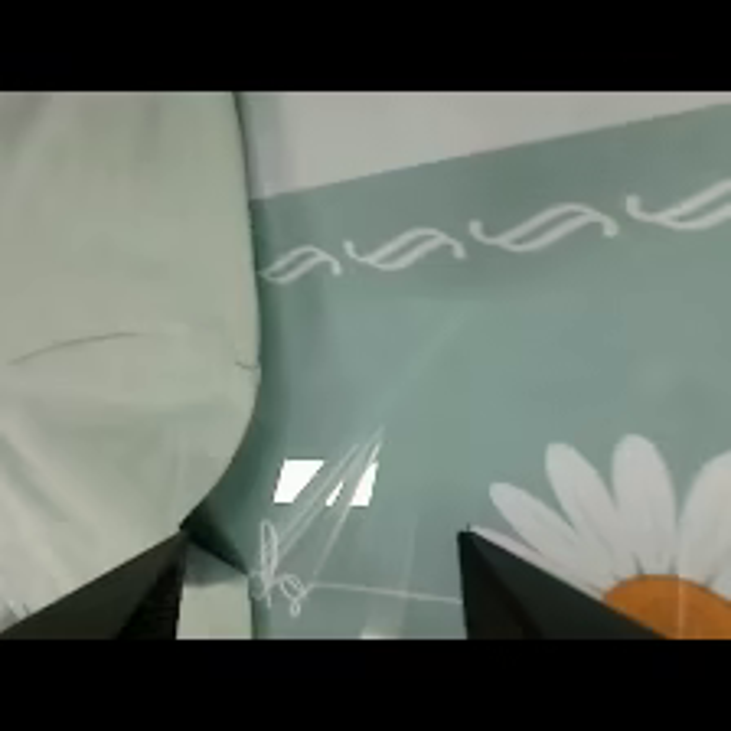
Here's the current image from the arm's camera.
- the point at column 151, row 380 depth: 26.9 centimeters
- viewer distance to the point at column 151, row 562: 16.9 centimeters
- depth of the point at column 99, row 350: 27.3 centimeters
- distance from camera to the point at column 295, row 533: 27.6 centimeters
